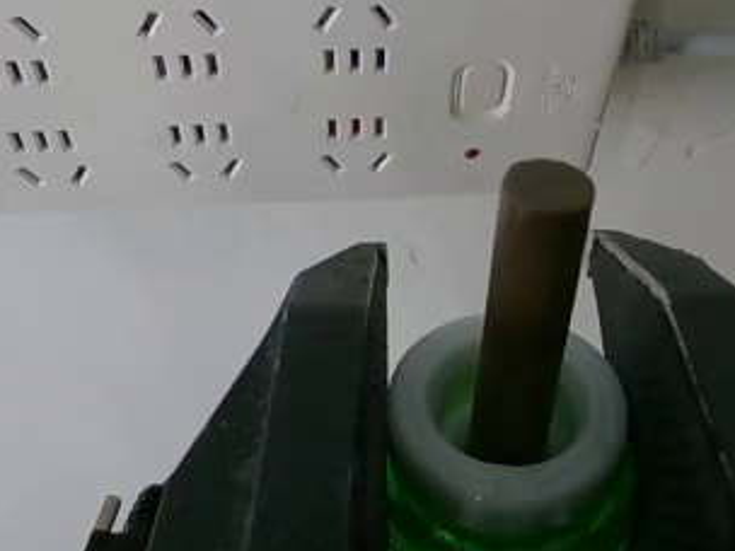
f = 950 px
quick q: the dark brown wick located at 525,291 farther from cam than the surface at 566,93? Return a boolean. false
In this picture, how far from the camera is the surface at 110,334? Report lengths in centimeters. The camera is 41.6 centimeters from the surface at 110,334.
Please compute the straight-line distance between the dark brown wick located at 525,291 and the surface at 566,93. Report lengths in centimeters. I get 19.0 centimeters.
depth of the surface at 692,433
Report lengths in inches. Looks like 2.8 inches.
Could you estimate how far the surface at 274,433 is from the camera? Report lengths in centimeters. 6.9 centimeters, roughly.
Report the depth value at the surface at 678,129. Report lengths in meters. Approximately 0.329 meters.
